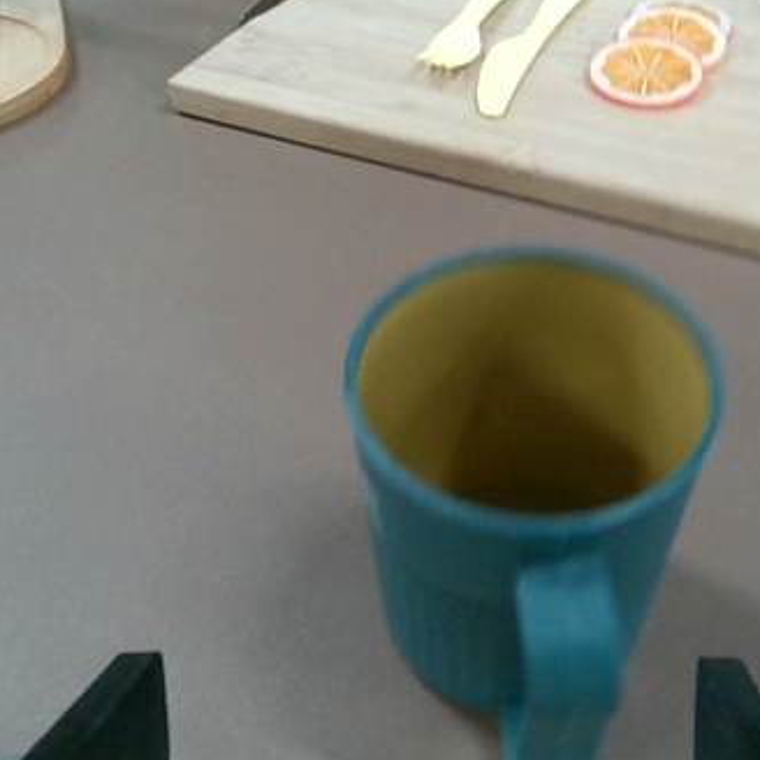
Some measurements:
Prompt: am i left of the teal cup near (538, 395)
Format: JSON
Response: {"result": true}

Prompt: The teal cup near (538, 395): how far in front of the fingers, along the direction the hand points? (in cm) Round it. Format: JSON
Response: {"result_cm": 9}

